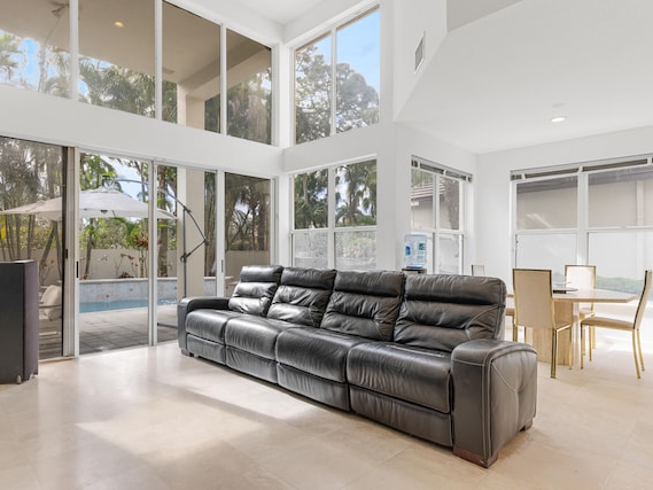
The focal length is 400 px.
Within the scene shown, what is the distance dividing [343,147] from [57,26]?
3.63 m

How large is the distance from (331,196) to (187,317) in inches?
108

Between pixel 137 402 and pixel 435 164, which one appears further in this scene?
pixel 435 164

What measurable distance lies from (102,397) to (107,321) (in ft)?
6.99

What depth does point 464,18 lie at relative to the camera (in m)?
2.83

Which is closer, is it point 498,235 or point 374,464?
point 374,464

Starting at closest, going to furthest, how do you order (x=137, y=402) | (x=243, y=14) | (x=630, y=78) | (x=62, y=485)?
(x=62, y=485) → (x=137, y=402) → (x=630, y=78) → (x=243, y=14)

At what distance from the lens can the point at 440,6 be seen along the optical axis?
10.2 feet

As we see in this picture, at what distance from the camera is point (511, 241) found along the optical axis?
6.43 meters

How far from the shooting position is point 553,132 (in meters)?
5.48

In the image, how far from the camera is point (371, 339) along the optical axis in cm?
324

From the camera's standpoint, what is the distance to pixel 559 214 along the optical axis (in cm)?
601

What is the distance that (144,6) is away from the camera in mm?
5125

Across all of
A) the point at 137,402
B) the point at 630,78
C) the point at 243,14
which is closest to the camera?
the point at 137,402

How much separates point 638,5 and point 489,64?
1.05 metres

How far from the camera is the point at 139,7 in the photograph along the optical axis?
5.08 m

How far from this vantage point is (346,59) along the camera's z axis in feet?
19.3

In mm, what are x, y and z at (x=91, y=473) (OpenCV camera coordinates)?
(-1252, 1215, 2080)

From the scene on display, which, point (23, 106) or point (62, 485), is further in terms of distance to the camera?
point (23, 106)

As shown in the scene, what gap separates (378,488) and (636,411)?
2343mm

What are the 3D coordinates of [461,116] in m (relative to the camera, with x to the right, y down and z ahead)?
(1.62, -1.54, 4.84)

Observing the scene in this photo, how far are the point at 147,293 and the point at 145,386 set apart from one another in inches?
71.3

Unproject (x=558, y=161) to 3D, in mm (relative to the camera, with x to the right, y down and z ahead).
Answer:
(3369, -1220, 5922)
